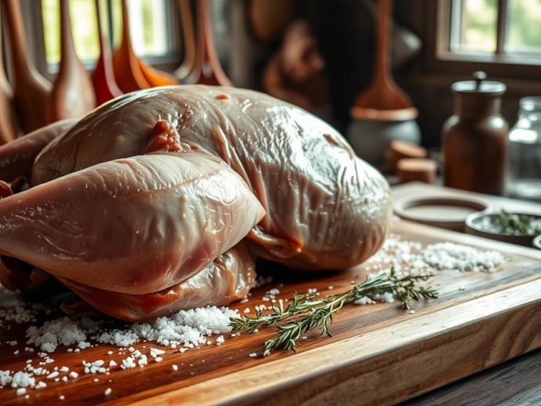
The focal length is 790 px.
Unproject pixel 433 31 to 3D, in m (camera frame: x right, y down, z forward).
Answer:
(0.48, -0.51, 2.38)

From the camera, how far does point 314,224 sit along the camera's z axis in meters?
1.05

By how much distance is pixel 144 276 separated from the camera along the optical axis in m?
0.83

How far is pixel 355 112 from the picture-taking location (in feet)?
7.35

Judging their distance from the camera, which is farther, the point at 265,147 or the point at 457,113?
the point at 457,113

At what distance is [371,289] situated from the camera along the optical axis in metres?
1.02

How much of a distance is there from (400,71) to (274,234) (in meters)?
1.58

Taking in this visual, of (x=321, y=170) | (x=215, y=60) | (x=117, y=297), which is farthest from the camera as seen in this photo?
(x=215, y=60)

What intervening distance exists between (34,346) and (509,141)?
124cm

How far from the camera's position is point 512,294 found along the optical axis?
1017 millimetres

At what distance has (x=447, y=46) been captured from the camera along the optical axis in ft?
7.84

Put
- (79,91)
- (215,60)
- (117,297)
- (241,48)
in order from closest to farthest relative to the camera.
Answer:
(117,297) < (79,91) < (215,60) < (241,48)

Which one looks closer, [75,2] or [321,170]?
[321,170]

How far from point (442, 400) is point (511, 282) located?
0.26 metres

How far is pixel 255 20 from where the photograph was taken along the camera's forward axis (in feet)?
7.92

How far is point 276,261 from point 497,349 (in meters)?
0.29

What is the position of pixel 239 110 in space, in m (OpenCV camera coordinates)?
(-0.04, -0.12, 1.05)

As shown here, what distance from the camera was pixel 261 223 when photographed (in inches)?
40.0

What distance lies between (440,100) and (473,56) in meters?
0.17

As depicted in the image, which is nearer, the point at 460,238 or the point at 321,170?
the point at 321,170

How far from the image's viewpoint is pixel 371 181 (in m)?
1.12

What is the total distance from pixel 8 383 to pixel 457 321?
0.50 meters

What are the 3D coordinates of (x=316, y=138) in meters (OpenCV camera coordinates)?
(0.06, -0.09, 1.09)
